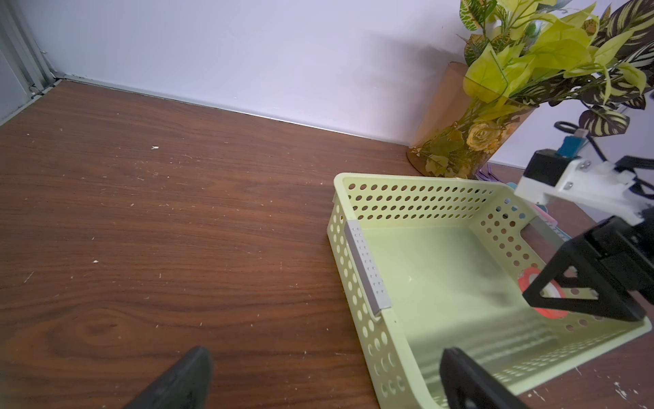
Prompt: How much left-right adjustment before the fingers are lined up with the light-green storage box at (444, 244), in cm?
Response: right: 17.9cm

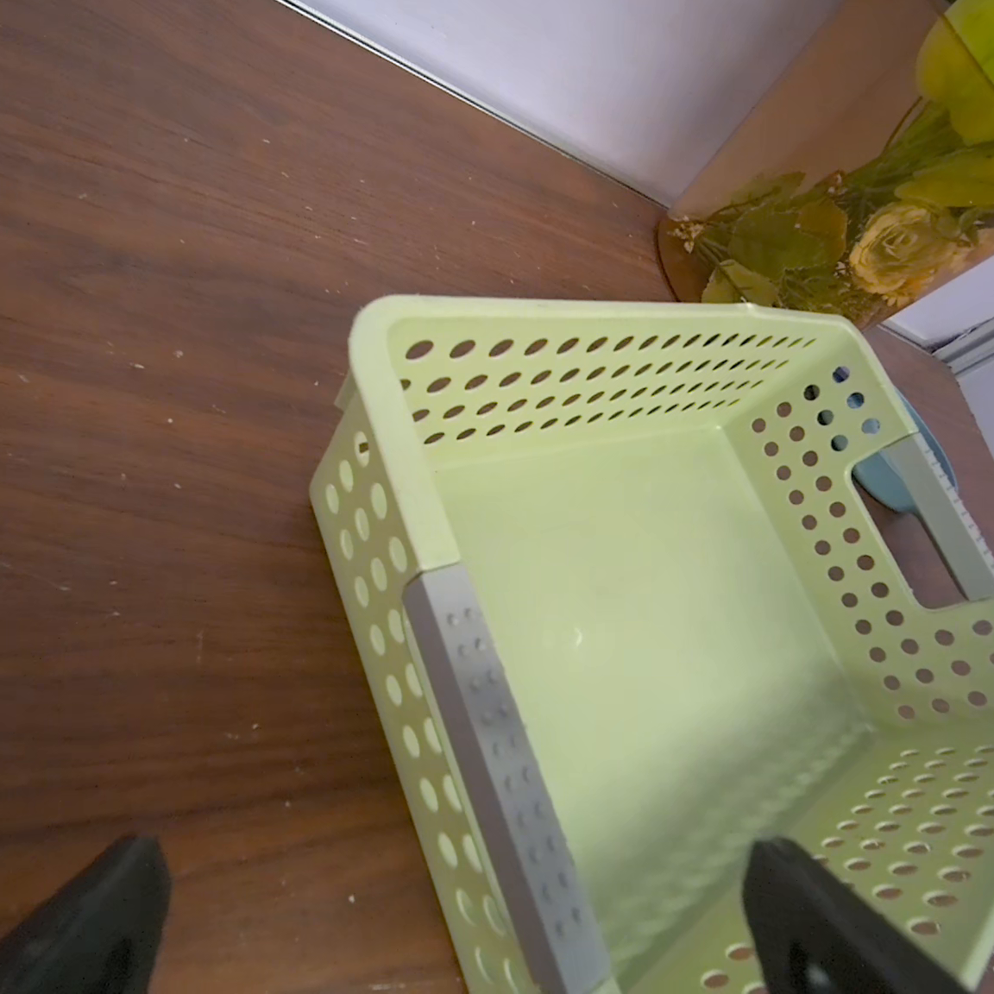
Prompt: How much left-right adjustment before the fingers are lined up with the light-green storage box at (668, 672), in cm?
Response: right: 9.5cm

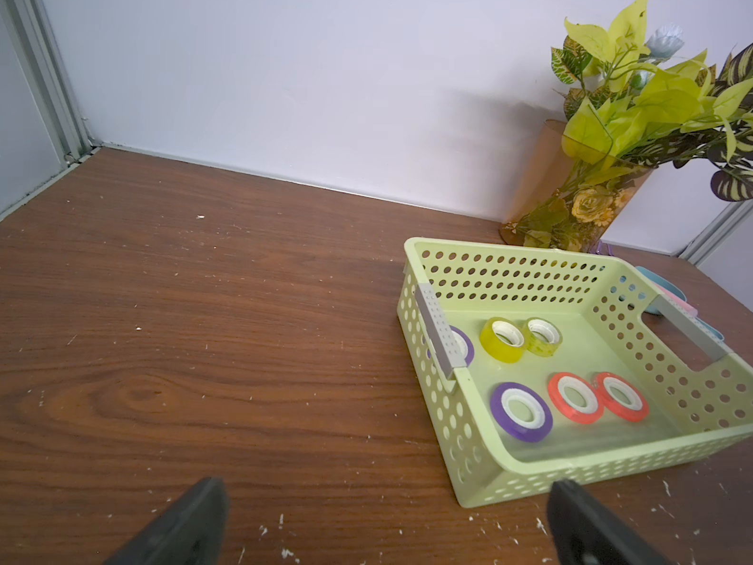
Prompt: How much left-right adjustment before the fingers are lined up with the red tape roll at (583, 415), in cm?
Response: right: 18.8cm

